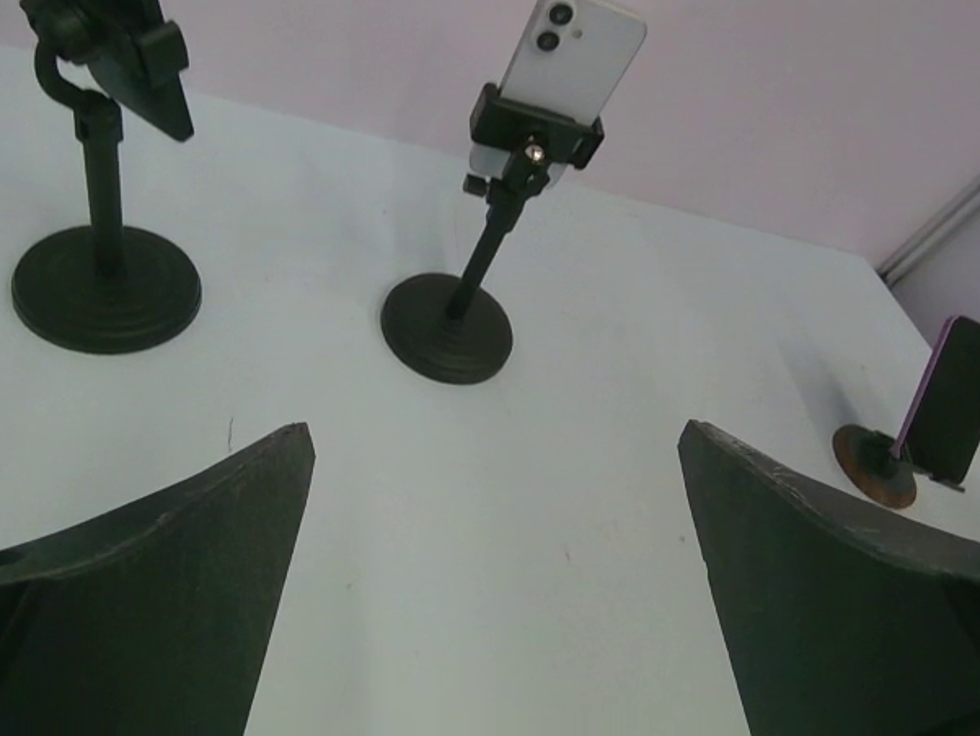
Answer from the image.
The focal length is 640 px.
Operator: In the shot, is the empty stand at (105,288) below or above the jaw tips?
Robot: The empty stand at (105,288) appears above the jaw tips in the shot.
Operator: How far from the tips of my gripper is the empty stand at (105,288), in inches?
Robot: That's about 15.0 in.
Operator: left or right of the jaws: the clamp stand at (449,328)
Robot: My answer: left.
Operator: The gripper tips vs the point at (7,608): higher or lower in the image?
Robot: In the image, the gripper tips appear higher than the point at (7,608).
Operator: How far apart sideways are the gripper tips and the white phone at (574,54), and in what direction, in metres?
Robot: About 0.049 m right.
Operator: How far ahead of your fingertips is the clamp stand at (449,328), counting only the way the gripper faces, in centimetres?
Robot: About 25.8 cm.
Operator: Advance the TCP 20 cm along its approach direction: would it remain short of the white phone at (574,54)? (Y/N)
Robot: Y
